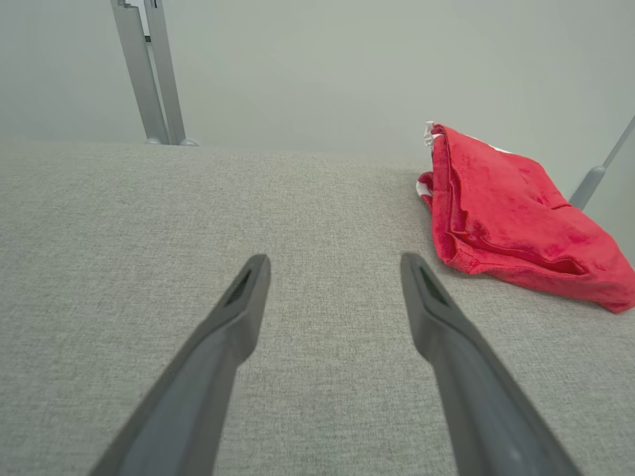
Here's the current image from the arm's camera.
Which one's further back, the surface at (431, 82) or the surface at (440, 254)?

the surface at (431, 82)

Does the surface at (370, 289) appear deeper in the image than the surface at (81, 139)? Return a boolean.

false

Depth estimate for the surface at (299, 344), please. Measure in cm. Roughly is fine. Write numbers in words.

eighteen centimetres

Find the depth of the surface at (585, 61). Measure in cm. Roughly is fine. Write numbers in words.

sixty-one centimetres

Quick one: depth of the surface at (331, 211)? Measure in cm. Roughly is fine. Write numbers in words.

twenty-nine centimetres

